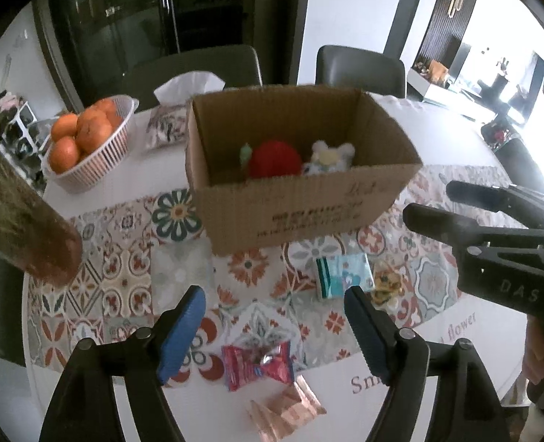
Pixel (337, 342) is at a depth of 244 millimeters.
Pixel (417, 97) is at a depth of 1923 millimeters.
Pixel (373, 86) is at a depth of 580 millimeters.
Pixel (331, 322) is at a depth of 257 millimeters.
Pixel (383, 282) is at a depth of 263 millimeters.
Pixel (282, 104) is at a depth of 259 millimeters.
